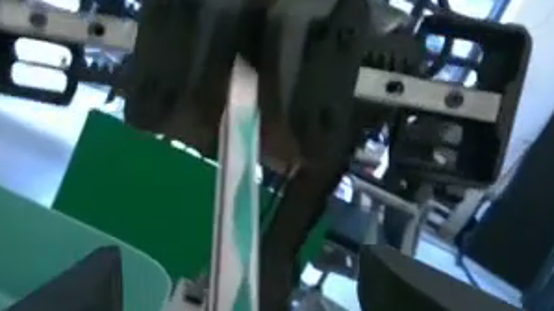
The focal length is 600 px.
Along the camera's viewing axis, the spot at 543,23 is 15ft out.
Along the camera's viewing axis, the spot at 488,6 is 15ft out.
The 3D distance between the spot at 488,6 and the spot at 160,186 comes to 12ft.
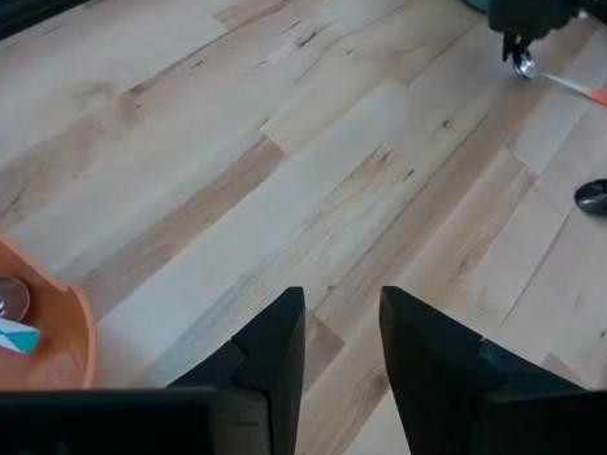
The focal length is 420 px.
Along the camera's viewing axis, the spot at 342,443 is 1ft out.
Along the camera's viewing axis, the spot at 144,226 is 1ft out.
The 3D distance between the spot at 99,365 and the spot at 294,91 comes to 1ft.
